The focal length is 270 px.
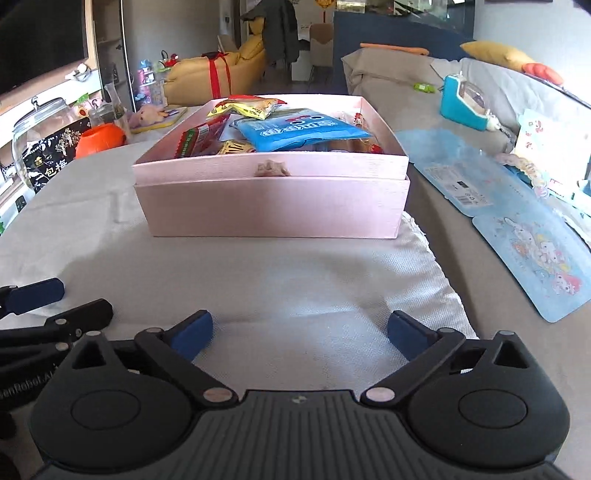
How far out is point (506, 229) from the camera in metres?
0.338

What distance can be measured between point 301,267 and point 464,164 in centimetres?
52.2

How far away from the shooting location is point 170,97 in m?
1.472

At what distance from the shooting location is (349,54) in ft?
4.660

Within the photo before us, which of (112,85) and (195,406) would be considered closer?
(195,406)

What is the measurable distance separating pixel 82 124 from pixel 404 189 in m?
0.838

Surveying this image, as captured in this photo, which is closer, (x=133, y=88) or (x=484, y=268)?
(x=484, y=268)

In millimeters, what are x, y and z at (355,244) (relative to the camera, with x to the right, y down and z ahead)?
(41, -4, 198)

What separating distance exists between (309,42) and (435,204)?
3.164 metres

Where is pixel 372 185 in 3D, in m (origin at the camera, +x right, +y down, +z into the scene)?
(0.047, -0.041, 0.170)

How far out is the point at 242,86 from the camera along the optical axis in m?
1.601

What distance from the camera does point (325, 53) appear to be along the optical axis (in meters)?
2.334

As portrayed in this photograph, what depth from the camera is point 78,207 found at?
0.255 metres

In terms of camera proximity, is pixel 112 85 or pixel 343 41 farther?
pixel 343 41

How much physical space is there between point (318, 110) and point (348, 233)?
19.7cm

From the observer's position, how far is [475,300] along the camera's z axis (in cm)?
27.6

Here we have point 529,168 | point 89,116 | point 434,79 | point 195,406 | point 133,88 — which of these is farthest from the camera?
point 133,88

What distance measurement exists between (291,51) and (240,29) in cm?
428.4

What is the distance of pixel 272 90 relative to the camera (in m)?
2.967

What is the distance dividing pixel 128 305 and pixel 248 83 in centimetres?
188.7

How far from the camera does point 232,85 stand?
5.054 ft

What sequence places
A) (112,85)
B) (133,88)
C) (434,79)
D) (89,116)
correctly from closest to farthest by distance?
1. (89,116)
2. (112,85)
3. (434,79)
4. (133,88)

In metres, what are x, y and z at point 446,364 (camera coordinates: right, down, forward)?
(0.044, 0.034, 0.069)
